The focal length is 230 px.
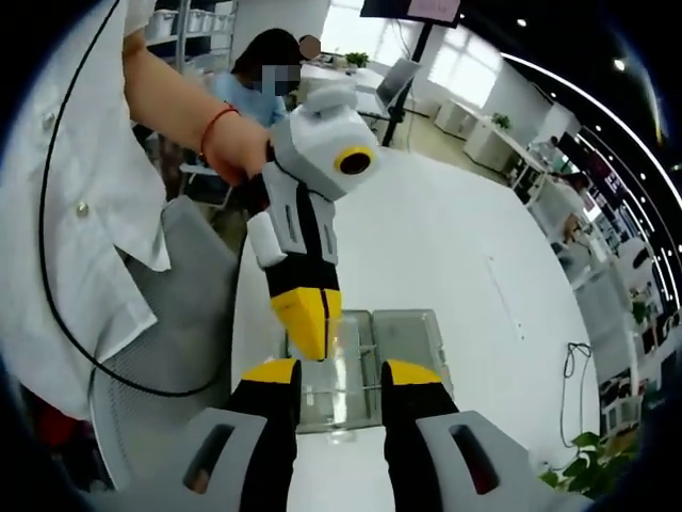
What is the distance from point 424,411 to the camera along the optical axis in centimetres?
6.1

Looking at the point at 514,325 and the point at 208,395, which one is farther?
the point at 514,325

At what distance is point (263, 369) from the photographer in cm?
8.9

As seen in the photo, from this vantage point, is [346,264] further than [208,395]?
Yes

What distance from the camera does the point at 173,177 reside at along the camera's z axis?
74.1 centimetres

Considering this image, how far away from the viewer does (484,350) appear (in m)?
0.347

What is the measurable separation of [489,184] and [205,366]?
1.155 meters

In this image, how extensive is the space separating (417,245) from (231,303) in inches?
14.85

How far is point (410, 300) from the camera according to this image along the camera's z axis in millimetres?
382

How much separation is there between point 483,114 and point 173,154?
18.442ft

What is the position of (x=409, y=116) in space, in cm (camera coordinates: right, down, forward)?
(137.6, -293.1, 375.6)

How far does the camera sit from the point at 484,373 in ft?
1.046

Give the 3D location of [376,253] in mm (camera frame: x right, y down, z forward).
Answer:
(66, -15, 428)

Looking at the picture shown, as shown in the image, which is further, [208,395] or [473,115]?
[473,115]

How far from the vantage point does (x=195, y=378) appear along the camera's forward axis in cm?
19.7

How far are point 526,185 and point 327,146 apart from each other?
4147 mm

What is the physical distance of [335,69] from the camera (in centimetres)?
203.4

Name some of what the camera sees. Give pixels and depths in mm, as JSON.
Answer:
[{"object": "box", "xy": [416, 341], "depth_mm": 312}]
